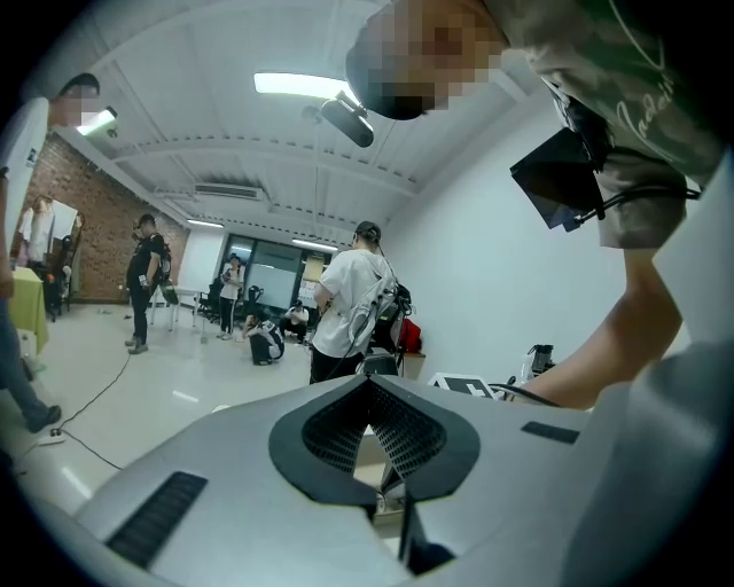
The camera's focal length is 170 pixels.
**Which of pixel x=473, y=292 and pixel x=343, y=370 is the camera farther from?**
Pixel x=473, y=292

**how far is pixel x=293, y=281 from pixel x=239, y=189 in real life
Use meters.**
~2.24 m

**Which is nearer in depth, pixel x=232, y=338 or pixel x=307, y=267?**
Pixel x=232, y=338

